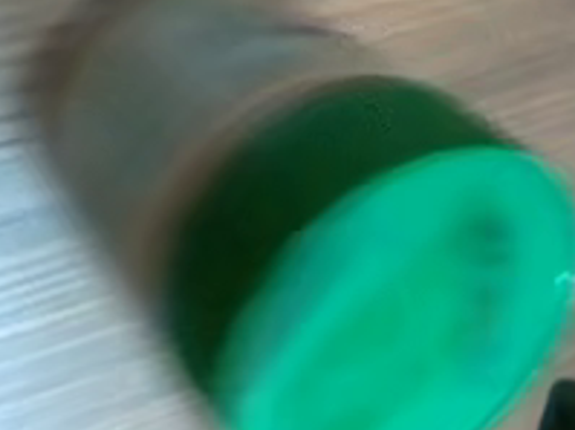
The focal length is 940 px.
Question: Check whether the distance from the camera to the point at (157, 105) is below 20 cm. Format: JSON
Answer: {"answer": true}

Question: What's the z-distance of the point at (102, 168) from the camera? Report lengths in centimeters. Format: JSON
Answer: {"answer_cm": 17.1}

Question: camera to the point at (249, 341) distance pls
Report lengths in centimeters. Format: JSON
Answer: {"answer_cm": 13.6}

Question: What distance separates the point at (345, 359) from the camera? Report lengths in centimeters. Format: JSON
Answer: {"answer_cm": 14.4}

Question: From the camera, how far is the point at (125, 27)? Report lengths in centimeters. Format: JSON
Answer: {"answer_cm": 18.4}

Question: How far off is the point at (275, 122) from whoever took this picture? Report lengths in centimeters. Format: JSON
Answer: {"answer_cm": 14.5}

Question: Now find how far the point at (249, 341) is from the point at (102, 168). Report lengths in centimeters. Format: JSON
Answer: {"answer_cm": 5.3}

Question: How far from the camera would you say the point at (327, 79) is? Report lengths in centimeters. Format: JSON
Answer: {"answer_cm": 15.1}

